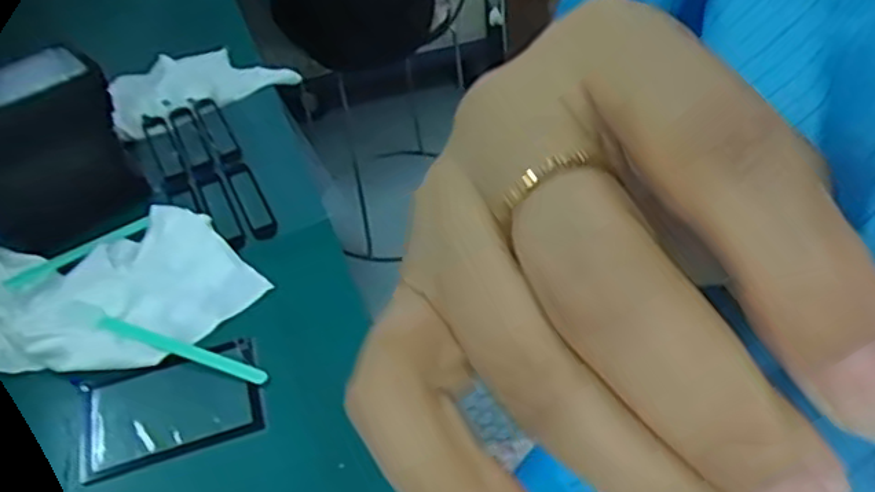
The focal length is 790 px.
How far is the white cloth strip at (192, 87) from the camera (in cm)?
59.2
